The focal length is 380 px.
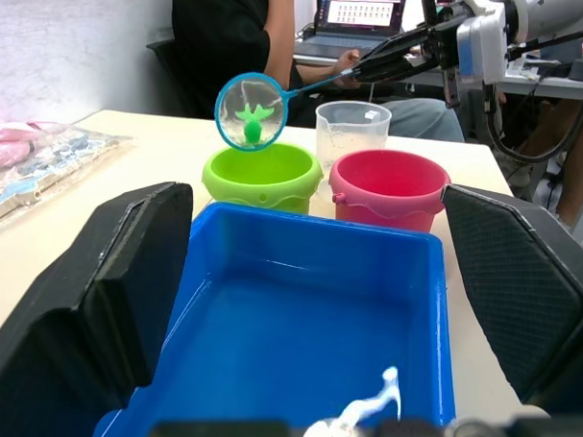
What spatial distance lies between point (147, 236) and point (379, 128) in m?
0.33

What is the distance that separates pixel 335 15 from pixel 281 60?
773 mm

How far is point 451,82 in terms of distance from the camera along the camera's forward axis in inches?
12.81

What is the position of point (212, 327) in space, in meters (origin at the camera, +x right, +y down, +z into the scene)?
(-0.063, 0.087, 0.301)

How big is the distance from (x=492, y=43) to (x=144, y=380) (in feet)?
1.05

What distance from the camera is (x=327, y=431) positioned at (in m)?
0.04

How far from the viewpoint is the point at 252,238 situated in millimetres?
327

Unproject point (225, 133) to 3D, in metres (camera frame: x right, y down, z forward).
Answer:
(-0.064, -0.082, 0.363)

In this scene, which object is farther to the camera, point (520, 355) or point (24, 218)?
point (24, 218)

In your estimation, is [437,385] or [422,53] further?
[422,53]

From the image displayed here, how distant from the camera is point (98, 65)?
2.570ft

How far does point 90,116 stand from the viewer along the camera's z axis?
78.8 centimetres

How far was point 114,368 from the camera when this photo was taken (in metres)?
0.06

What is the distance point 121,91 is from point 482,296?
3.030 feet

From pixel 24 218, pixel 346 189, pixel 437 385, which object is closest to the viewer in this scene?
pixel 437 385

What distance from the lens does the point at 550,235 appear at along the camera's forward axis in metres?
0.07

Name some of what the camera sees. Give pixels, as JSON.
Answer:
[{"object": "clear measuring cup", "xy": [352, 131]}]

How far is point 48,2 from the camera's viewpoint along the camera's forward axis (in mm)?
669
